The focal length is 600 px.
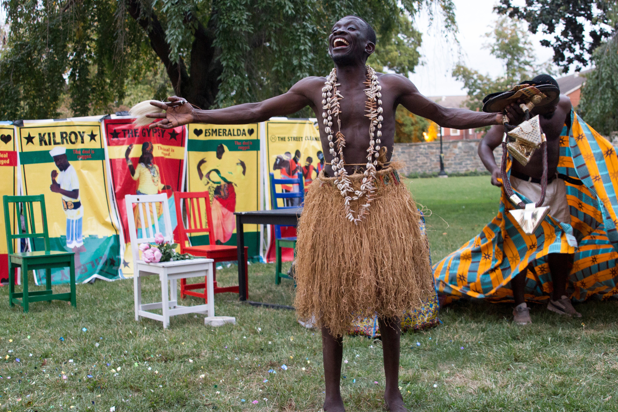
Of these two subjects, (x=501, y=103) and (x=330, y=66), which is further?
(x=330, y=66)

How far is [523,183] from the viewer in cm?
480

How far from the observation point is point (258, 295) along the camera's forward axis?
6.31 meters

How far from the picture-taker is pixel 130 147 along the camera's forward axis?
7641mm

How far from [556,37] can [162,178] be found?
10.4 metres

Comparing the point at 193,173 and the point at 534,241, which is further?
the point at 193,173

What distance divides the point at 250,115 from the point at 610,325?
320 centimetres

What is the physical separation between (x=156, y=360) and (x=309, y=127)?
5.53m

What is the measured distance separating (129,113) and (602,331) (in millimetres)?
3694

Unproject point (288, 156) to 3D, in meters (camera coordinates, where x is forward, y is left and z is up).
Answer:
(8.83, 0.31, 0.73)

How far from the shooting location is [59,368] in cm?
384

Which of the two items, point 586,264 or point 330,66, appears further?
point 330,66

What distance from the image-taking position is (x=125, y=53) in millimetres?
10019

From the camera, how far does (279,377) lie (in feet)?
11.7

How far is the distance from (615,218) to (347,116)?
8.57 ft

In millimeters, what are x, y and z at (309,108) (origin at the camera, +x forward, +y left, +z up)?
(11043, -10, 1805)

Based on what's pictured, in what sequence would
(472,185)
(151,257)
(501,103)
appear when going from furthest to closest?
(472,185) → (151,257) → (501,103)

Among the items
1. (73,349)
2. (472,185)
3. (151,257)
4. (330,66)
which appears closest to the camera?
(73,349)

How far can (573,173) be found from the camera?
4698mm

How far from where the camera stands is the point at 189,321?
5.25 meters

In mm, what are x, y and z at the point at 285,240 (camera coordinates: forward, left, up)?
(6702, 263, -385)

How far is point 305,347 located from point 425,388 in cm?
108

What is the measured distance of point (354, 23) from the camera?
2899mm
